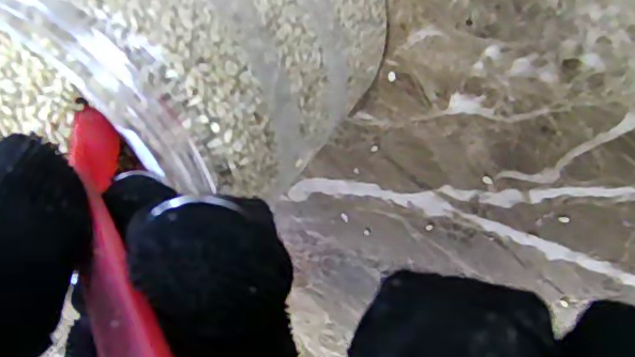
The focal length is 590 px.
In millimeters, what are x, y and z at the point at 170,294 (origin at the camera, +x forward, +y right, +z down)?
(72, -19, 15)

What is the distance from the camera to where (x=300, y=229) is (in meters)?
0.239

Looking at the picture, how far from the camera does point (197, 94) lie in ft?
0.346

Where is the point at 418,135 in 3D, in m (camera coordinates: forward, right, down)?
(0.185, 0.029, -0.012)

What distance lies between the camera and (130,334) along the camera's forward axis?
7.1 centimetres

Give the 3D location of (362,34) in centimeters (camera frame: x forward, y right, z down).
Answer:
(15.1, 1.0, -3.5)

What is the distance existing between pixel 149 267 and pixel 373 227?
0.500 ft

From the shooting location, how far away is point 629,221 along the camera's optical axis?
0.171 metres

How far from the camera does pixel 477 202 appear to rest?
0.625 ft

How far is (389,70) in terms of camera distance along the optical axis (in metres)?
0.176

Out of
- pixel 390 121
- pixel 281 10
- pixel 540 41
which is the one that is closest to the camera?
pixel 281 10

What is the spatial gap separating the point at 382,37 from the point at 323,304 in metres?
0.138

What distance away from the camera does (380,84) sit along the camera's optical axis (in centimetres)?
18.0

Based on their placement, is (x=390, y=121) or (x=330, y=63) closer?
(x=330, y=63)

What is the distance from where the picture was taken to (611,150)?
161 millimetres

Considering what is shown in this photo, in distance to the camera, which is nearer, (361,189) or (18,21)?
(18,21)

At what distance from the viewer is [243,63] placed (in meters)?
0.114

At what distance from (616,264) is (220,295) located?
0.479 ft

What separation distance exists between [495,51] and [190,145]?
0.292 ft

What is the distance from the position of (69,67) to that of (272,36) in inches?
1.65

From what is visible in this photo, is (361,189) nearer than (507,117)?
No

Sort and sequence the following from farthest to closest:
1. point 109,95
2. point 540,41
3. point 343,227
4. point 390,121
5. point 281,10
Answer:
point 343,227 → point 390,121 → point 540,41 → point 281,10 → point 109,95

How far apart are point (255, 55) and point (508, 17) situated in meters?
0.068
